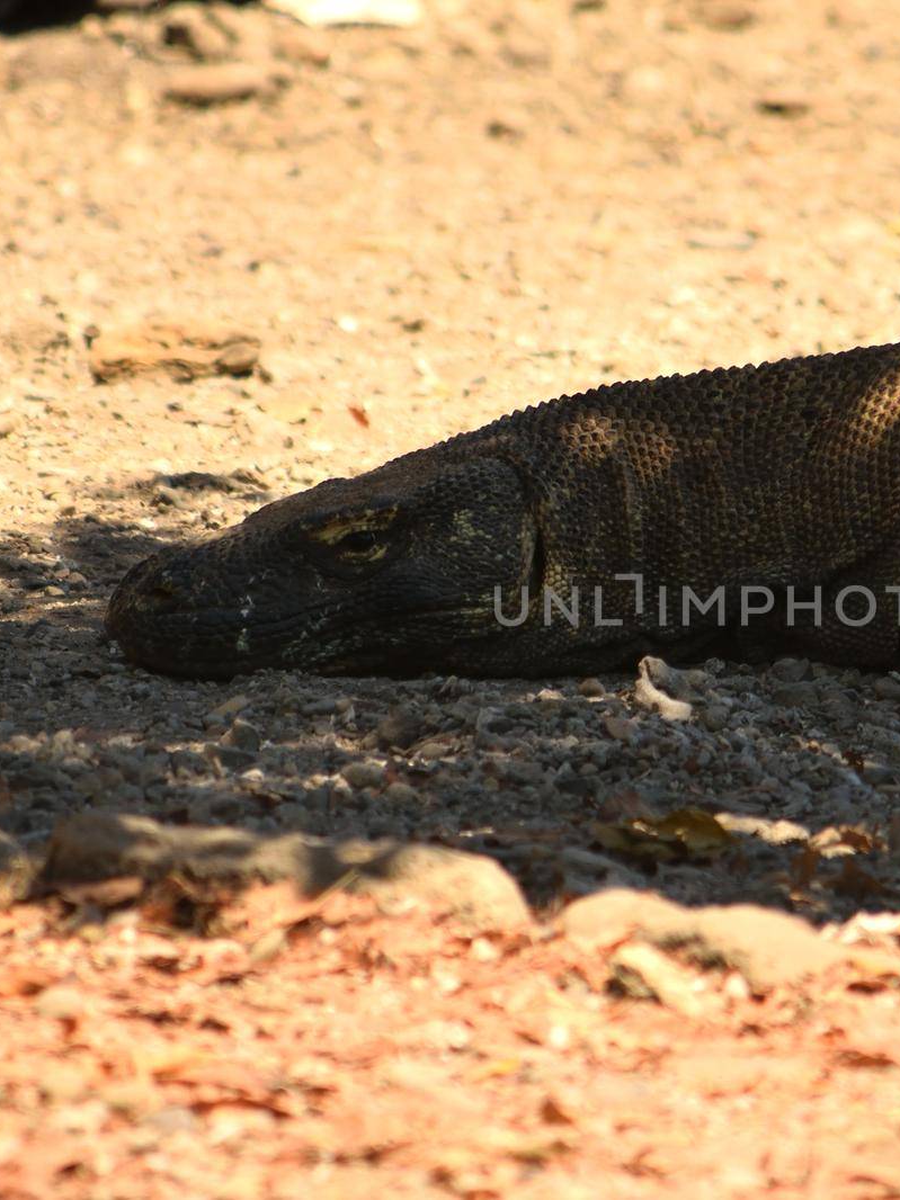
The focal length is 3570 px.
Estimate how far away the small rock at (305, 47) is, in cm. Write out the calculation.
Endpoints: (274, 41), (330, 54)
Real size ~ 34.3 cm
Size in the image = sqrt((330 - 274)**2 + (54 - 41)**2) = 57 px
Depth = focal length * real size / size in the image = 3570 * 34.3 / 57 = 2148.3 cm
